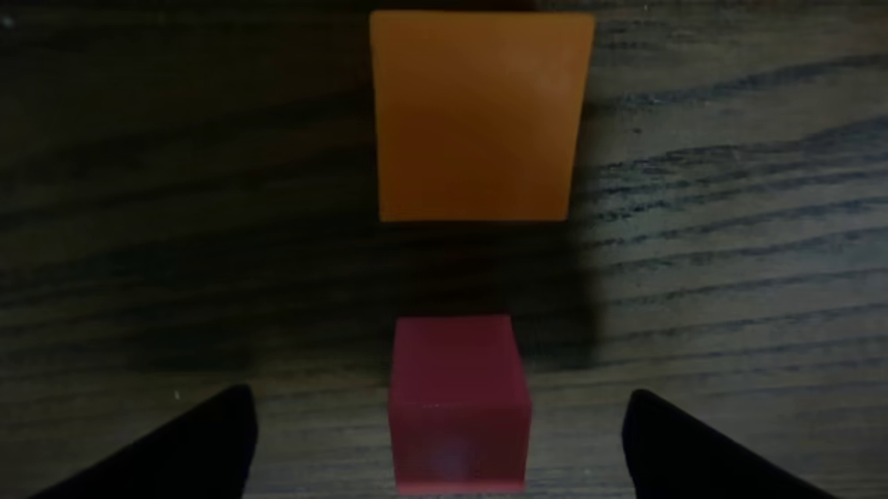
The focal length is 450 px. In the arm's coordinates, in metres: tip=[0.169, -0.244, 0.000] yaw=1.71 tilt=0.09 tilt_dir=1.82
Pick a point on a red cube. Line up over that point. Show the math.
Red cube: at (458, 402)
Where the gripper would land: (435, 416)
Gap right in the picture ≈ 0.003 m
Gap up in the picture ≈ 0.017 m
Picture right, in the arm's axes = (cos(yaw), sin(yaw)) = (cos(1.71), sin(1.71)) = (-0.139, 0.990)
Picture up, in the arm's axes = (-sin(yaw), cos(yaw)) = (-0.990, -0.139)
Move = gap right × picture right + gap up × picture up = 0.003 × (-0.139, 0.990) + 0.017 × (-0.990, -0.139) = (-0.017, 0.001) m
Target = tip + move = (0.169, -0.244) + (-0.017, 0.001) = (0.152, -0.243) m
Length of the move = √((-0.017)² + 0.001²) = 0.017 m
Lined up to begin with (within 0.02 m)? 0.017 < 0.02, so yes
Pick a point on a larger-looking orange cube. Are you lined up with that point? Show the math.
Larger-looking orange cube: at (477, 114)
Where the gripper would land: (435, 416)
Gap right in the picture ≈ 0.006 m
Gap up in the picture ≈ 0.065 m
Picture right, in the arm's axes = (cos(yaw), sin(yaw)) = (cos(1.71), sin(1.71)) = (-0.139, 0.990)
Picture up, in the arm's axes = (-sin(yaw), cos(yaw)) = (-0.990, -0.139)
Move = gap right × picture right + gap up × picture up = 0.006 × (-0.139, 0.990) + 0.065 × (-0.990, -0.139) = (-0.065, -0.003) m
Target = tip + move = (0.169, -0.244) + (-0.065, -0.003) = (0.104, -0.247) m
Length of the move = √((-0.065)² + (-0.003)²) = 0.065 m
Lined up (within 0.02 m)? 0.065 ≥ 0.02, so no
